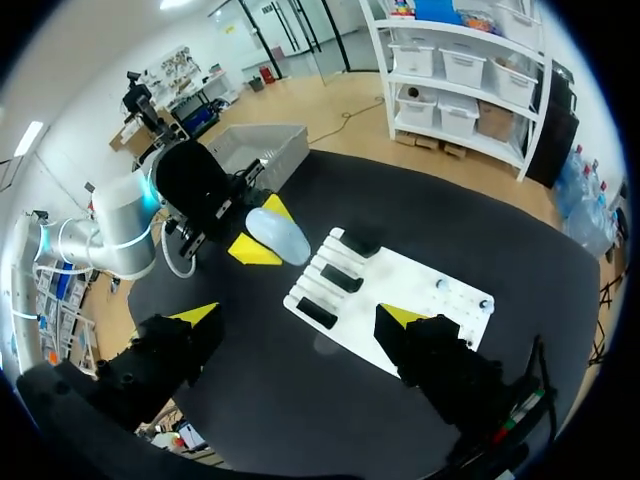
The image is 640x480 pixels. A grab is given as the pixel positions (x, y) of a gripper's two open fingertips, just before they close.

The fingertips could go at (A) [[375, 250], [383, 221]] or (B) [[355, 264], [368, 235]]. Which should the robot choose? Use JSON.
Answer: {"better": "B", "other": "finger_hits_object"}

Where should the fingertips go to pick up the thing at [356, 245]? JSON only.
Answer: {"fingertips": [[353, 261], [368, 237]]}

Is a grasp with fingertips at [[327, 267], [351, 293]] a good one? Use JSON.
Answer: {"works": false, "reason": "finger_hits_object"}

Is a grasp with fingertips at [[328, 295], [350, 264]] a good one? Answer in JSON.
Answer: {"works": true}

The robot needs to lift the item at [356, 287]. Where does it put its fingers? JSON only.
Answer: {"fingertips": [[335, 294], [351, 270]]}

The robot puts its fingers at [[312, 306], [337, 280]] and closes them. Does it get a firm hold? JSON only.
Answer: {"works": false, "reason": "finger_hits_object"}

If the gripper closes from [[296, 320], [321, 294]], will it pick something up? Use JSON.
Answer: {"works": true}

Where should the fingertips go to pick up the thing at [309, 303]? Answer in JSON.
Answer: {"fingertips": [[312, 327], [328, 303]]}

